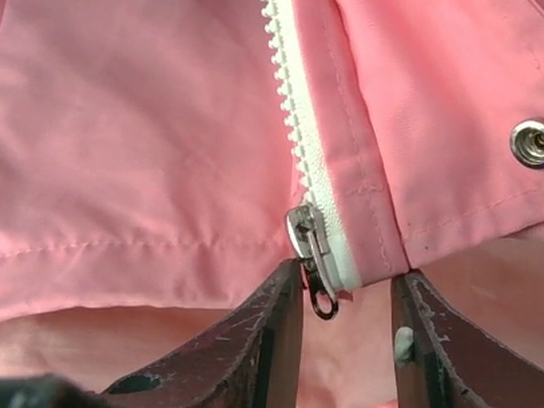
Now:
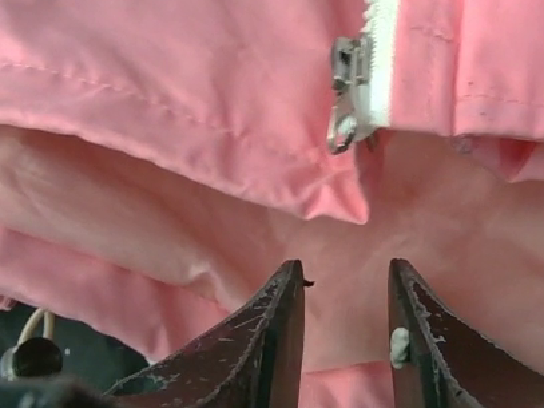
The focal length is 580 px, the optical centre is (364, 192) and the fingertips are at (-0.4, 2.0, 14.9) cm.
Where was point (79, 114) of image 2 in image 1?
[73, 286]
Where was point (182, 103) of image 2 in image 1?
[153, 232]
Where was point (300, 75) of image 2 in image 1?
[246, 168]
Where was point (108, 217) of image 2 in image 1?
[132, 355]
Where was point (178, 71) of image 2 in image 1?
[140, 200]
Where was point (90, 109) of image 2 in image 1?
[80, 276]
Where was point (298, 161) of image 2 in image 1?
[268, 248]
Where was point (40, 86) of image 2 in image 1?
[33, 268]
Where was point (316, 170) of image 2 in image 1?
[285, 251]
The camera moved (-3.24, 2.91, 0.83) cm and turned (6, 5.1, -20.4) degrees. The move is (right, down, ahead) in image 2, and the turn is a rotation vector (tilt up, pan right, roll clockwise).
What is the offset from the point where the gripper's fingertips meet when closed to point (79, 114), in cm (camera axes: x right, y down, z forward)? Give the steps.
In image 1: (73, 286)
Lens distortion: small
Corrected for the turn = (73, 286) rotated by (-6, -5.1, 20.4) degrees = (-25, 230)
Disparity in y = 230 − 114 = 116 px
Pixels from centre = 230 − 192 = 38 px
Depth = (focal length × move down − pixels from centre × move ahead) ÷ disparity = (580 × 2.91 − 38 × 0.83) ÷ 116 = (1687.8 − 31.54) ÷ 116 = 1656.26 ÷ 116 = 14.3 cm
Right of the camera = (x − centre x) × depth ÷ focal length = (79 − 364) × 14.3 ÷ 580 = -7.0 cm
Down from the camera = (y − centre y) × depth ÷ focal length = (114 − 192) × 14.3 ÷ 580 = -1.9 cm
From the fingertips = (right, down, depth) − fingertips = (-7.0, -1.9, 14.3) − (-0.4, 2.0, 14.9) = (-6.6, -3.9, -0.6) cm
Is that point where the fingertips would close? no
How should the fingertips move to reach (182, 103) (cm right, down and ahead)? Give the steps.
In image 1: (153, 232)
Lens distortion: small
Corrected for the turn = (153, 232) rotated by (-6, -5.1, 20.4) degrees = (80, 206)
Disparity in y = 206 − 103 = 103 px
Pixels from centre = 206 − 192 = 14 px
Depth = (focal length × move down − pixels from centre × move ahead) ÷ disparity = (580 × 2.91 − 14 × 0.83) ÷ 103 = (1687.8 − 11.62) ÷ 103 = 1676.18 ÷ 103 = 16.3 cm
Right of the camera = (x − centre x) × depth ÷ focal length = (182 − 364) × 16.3 ÷ 580 = -5.1 cm
Down from the camera = (y − centre y) × depth ÷ focal length = (103 − 192) × 16.3 ÷ 580 = -2.5 cm
From the fingertips = (right, down, depth) − fingertips = (-5.1, -2.5, 16.3) − (-0.4, 2.0, 14.9) = (-4.7, -4.5, 1.4) cm
Is that point where the fingertips would close? no
